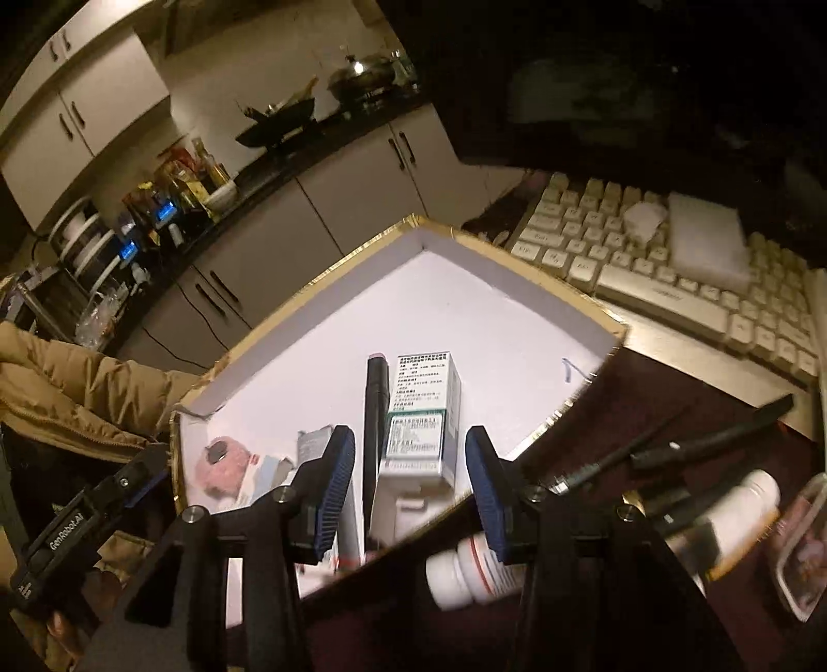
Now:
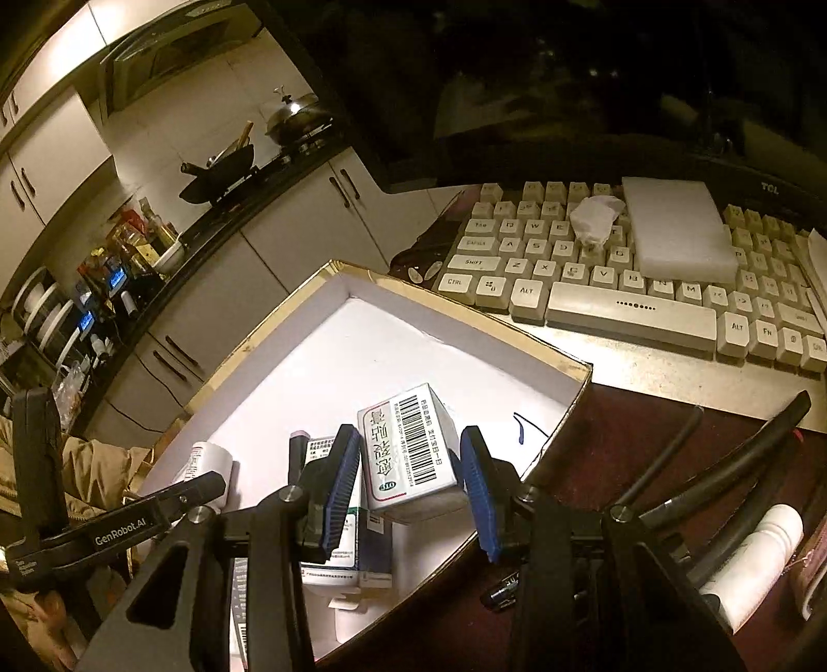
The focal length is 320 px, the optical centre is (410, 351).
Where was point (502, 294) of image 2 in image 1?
[563, 266]
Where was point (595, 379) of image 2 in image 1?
[626, 344]
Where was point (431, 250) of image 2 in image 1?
[502, 220]
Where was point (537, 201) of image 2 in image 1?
[597, 197]
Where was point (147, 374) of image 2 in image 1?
[188, 306]
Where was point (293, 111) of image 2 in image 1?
[357, 71]
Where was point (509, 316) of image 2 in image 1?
[567, 283]
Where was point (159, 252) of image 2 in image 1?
[209, 190]
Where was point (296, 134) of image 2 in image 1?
[357, 93]
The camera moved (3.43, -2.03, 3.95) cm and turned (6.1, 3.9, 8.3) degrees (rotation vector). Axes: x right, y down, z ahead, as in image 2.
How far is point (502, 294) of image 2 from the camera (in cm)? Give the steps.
Match in image 1: (563, 266)
Lens distortion: too large to triangulate
Depth by eye ~ 18.4 cm
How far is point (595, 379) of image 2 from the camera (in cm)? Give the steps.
Match in image 1: (626, 344)
Lens distortion: too large to triangulate
Depth by eye ~ 15.1 cm
